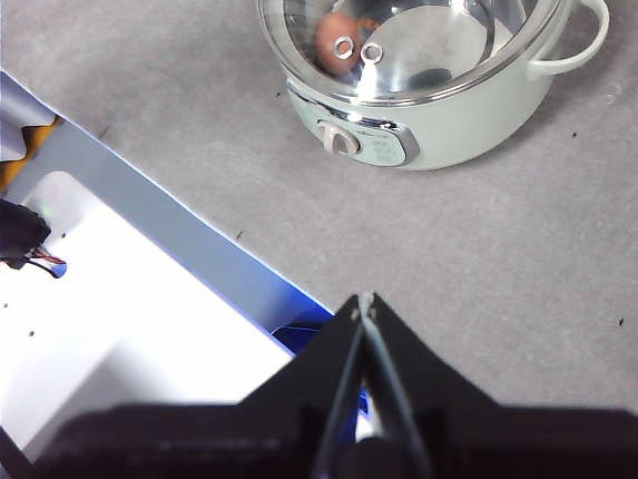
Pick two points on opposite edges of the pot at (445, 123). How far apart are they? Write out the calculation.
Physical size ≈ 22.4 cm
Edges: (277, 57), (590, 57)
Apparent size = 590 − 277 = 313 px
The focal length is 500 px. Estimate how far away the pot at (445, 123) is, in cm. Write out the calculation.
Depth = focal length × physical size / apparent size = 500 × 22.4 / 313 = 35.8 cm
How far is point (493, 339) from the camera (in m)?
0.41
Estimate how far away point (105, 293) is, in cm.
56.5
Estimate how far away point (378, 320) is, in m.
0.11
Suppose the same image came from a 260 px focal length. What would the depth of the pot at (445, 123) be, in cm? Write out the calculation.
Depth = focal length × physical size / apparent size = 260 × 22.4 / 313 = 18.6 cm
